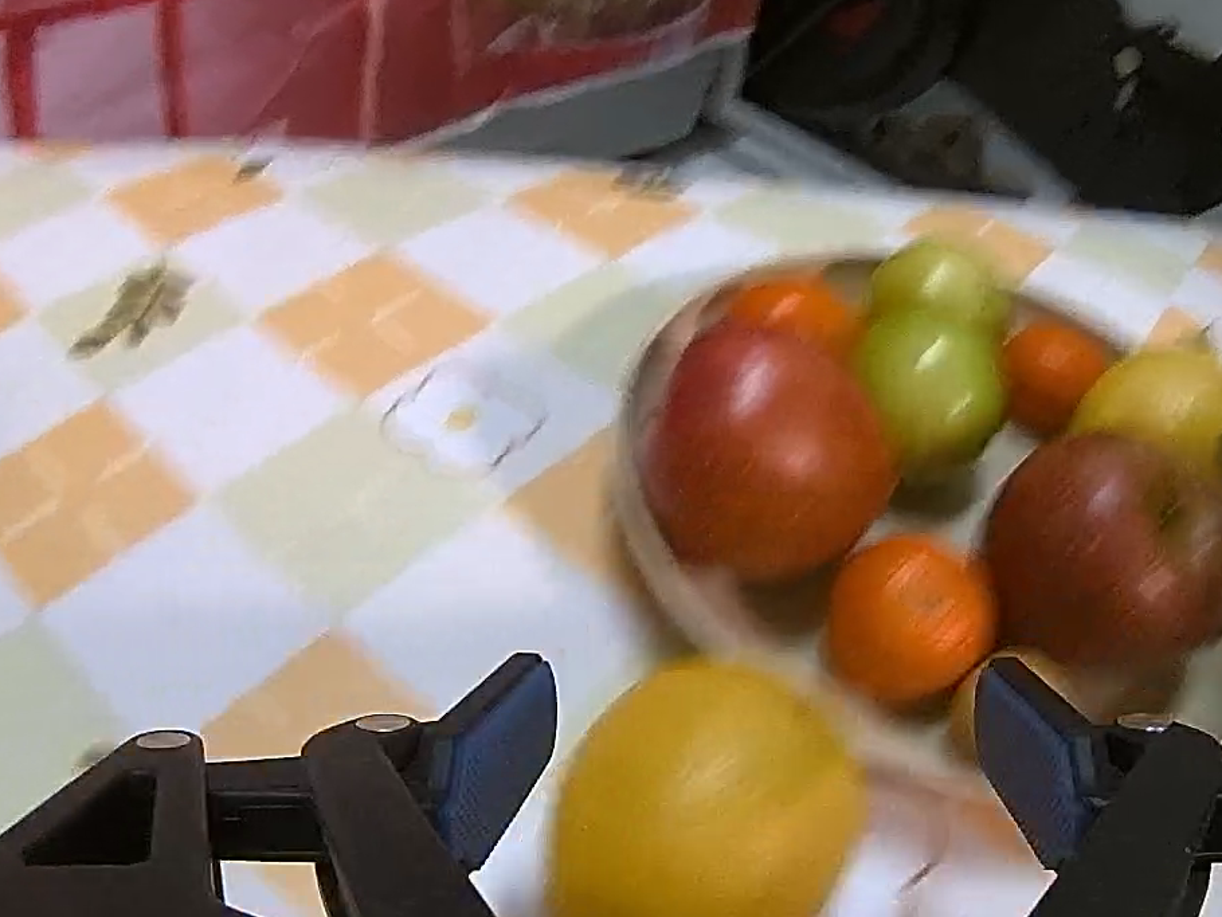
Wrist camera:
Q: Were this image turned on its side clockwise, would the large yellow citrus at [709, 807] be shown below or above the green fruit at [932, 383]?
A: Above
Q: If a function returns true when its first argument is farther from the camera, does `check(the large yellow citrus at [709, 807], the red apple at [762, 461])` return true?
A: No
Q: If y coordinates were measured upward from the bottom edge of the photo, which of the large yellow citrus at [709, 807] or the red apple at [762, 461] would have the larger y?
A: The red apple
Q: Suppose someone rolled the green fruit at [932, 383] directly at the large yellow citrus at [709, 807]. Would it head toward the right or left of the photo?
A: Left
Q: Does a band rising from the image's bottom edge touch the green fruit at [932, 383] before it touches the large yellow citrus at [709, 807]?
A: No
